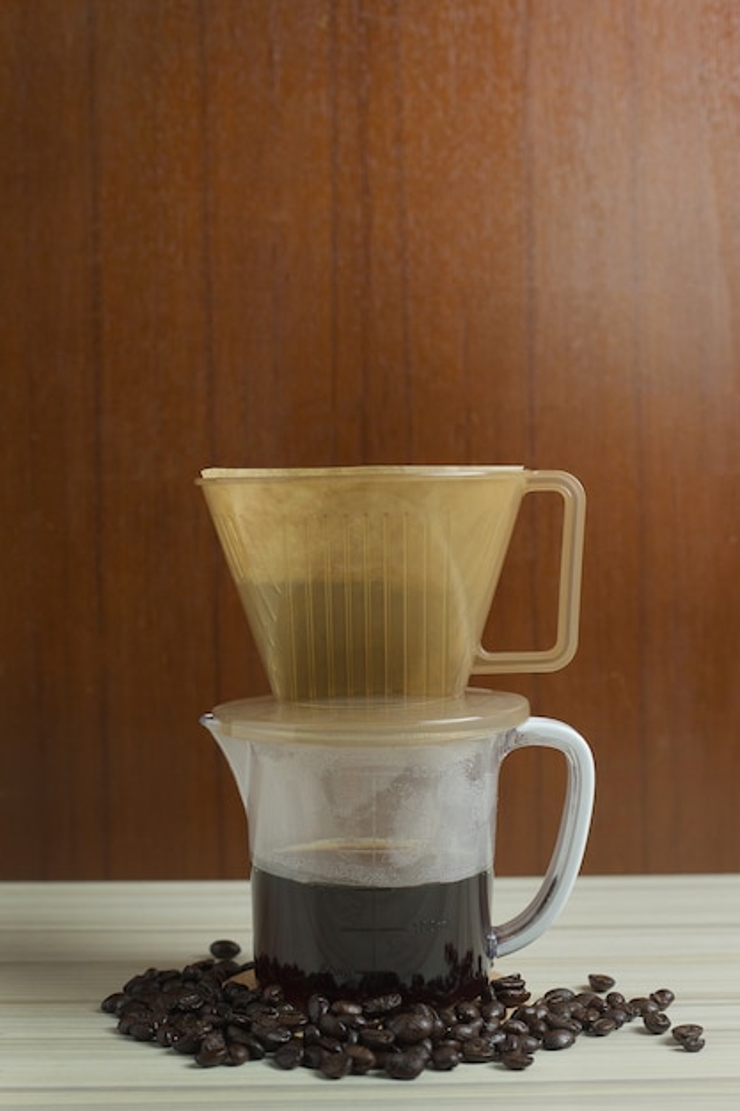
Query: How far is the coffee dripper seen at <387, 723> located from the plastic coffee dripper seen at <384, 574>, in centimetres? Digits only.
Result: 4.9
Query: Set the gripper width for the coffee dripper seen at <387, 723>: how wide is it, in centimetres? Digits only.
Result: 11.5
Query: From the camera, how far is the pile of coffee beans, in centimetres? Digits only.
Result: 72.8
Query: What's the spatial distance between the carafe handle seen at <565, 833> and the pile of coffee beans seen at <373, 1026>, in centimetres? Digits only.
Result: 9.9
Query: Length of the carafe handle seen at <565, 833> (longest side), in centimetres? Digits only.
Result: 7.3
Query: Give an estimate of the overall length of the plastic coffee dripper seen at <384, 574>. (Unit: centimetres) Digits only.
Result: 11.1
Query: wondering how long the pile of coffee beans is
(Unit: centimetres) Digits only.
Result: 18.4
